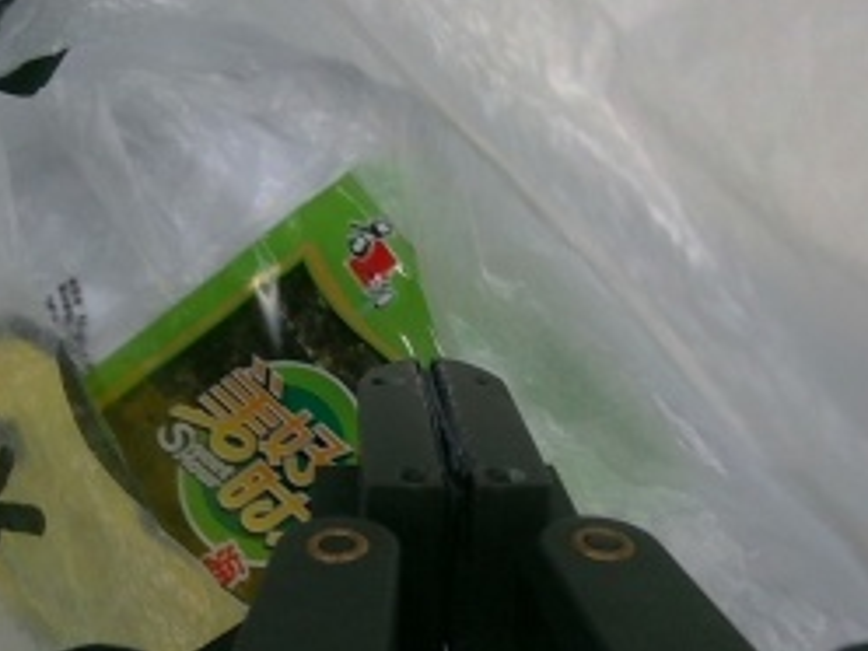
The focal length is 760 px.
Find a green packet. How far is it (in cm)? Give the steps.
Location: (225, 393)
Opposite edges: (144, 506), (418, 283)
Span in pixels = √((418 - 144)² + (506 - 283)²) = 353 px
Real span ≈ 9.7 cm
Distance = focal length × real span / span in pixels = 760 × 9.7 / 353 = 20.9 cm
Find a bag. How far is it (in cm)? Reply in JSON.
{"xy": [750, 201], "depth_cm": 19.7}
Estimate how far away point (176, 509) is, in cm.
20.6
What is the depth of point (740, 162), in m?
0.201
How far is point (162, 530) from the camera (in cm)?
20.7
